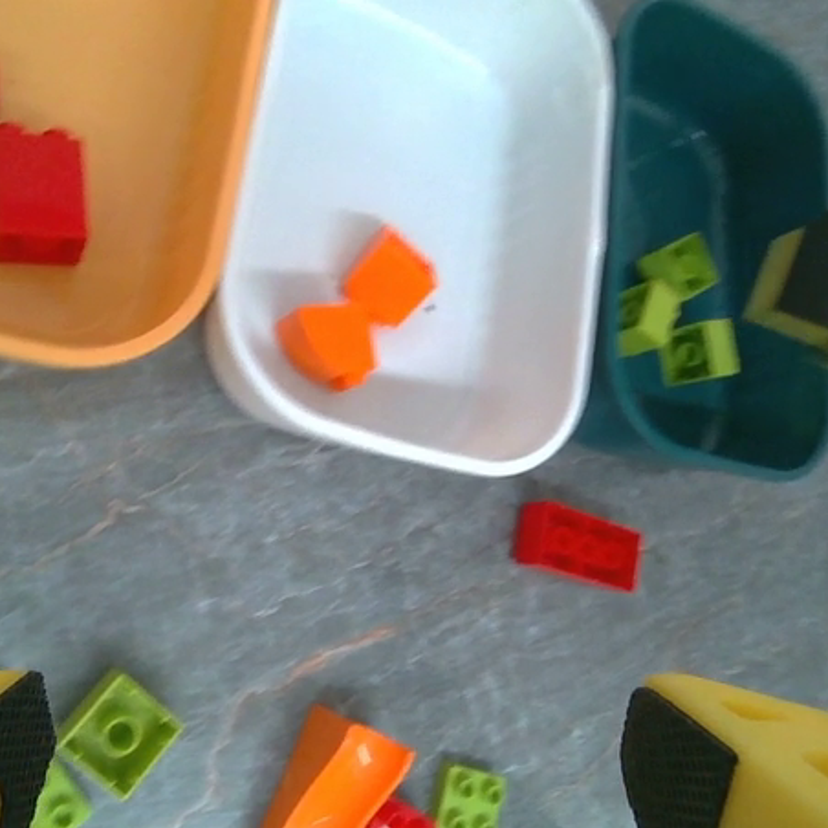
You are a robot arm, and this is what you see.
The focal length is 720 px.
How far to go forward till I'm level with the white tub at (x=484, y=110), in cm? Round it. It's 35 cm.
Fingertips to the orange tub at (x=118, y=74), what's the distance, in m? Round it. About 0.30 m straight-line.
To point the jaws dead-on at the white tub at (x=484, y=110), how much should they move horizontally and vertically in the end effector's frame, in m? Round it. It's 0.08 m to the right and 0.06 m up.
